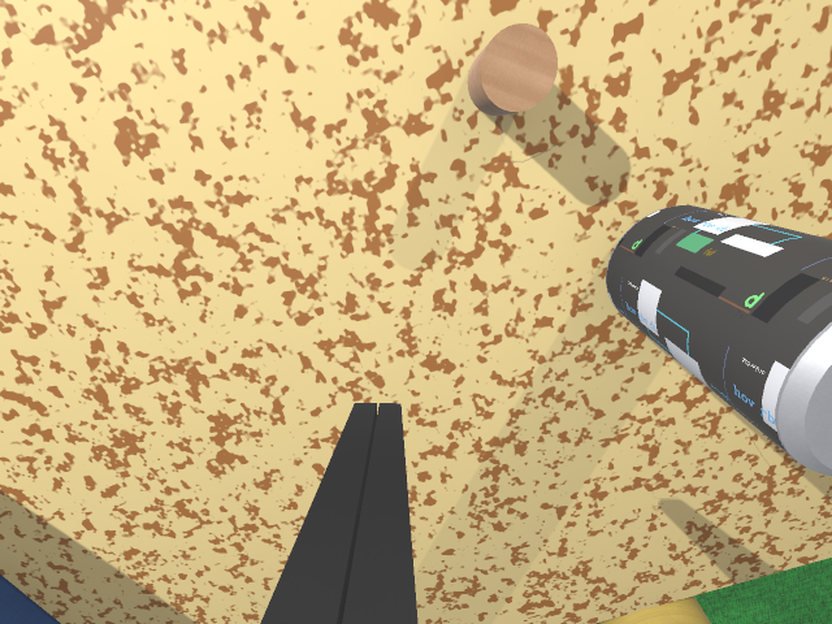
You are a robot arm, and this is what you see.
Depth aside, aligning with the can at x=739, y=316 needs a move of eleven centimetres to the right and one centimetre up.
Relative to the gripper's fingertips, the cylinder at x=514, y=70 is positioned five centimetres to the right, nine centimetres up and nine centimetres forward.
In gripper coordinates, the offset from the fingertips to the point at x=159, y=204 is twelve centimetres to the left, three centimetres up and twelve centimetres forward.
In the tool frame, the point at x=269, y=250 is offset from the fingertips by seven centimetres to the left, one centimetre up and twelve centimetres forward.
